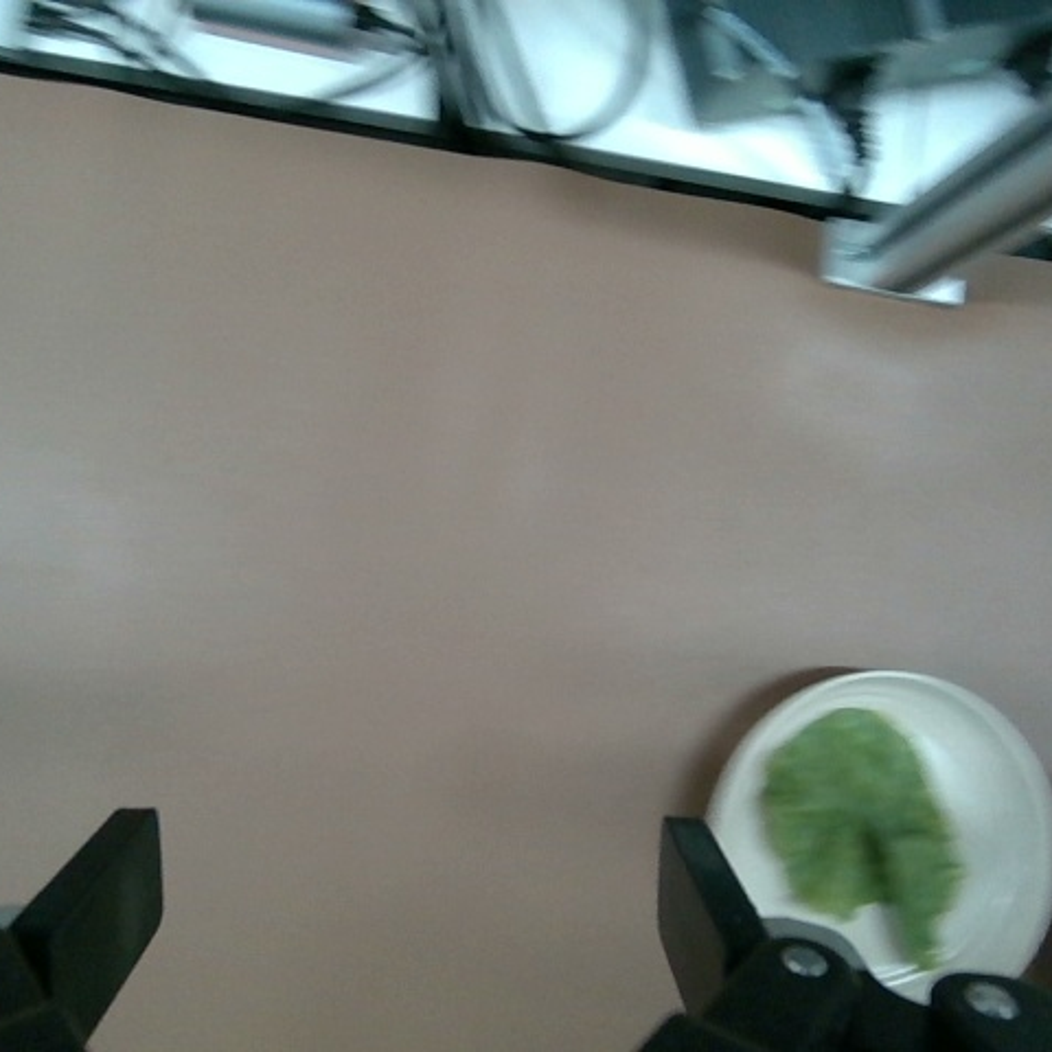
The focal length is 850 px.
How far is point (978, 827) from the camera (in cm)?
47.5
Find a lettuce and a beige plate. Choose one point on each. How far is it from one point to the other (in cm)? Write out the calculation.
Lettuce: pixel (853, 822), depth ≈ 46.3 cm
Beige plate: pixel (996, 757), depth ≈ 47.0 cm
Gap across the image ≈ 9.0 cm
Depth gap = 47.0 - 46.3 = 0.7 cm
Total distance = √(gap across the image² + depth gap²) = √(9.0² + 0.7²) = 9.0 cm
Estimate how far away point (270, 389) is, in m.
0.467
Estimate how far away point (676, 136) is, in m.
0.488
